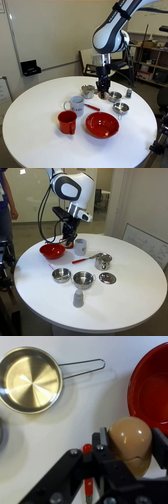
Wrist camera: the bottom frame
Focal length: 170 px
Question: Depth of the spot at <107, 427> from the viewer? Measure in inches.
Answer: 11.9

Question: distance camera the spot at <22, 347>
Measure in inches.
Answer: 10.4

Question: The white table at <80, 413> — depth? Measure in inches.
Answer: 11.7

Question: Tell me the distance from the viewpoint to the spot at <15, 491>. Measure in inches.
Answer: 11.9

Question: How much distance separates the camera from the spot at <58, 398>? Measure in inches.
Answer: 10.8

